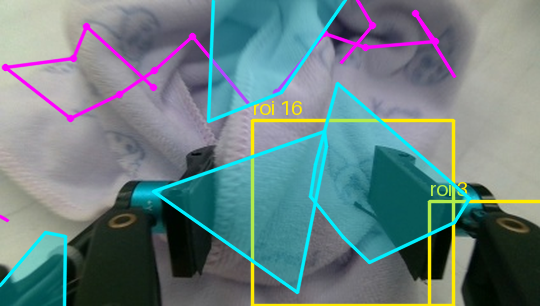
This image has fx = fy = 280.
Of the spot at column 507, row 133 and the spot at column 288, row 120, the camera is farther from the spot at column 507, row 133.
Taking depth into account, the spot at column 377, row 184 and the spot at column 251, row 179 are 4.0 cm apart.
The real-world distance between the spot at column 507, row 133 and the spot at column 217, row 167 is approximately 14.8 cm.
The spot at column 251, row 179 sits 8.1 cm from the camera.
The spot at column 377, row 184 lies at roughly 8.8 cm from the camera.
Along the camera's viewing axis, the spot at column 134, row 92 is 10.0 cm out.
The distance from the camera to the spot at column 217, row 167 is 8.4 cm.
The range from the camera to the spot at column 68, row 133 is 10.9 cm.
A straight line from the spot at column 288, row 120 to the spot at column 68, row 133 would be 8.9 cm long.
